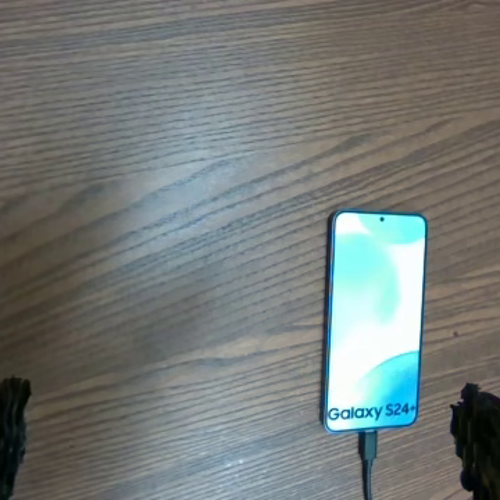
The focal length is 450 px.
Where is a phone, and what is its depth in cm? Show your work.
Location: (378, 238)
Edge pixels: (368, 430), (379, 212)
Size in the image = sqrt((379 - 368)^2 + (430 - 212)^2) = 218 px
Physical size: about 15.7 cm
Depth = focal length * physical size / size in the image = 450 * 15.7 / 218 = 32.4 cm
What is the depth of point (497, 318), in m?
0.361
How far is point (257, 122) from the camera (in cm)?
30.4
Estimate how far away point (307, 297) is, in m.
0.319
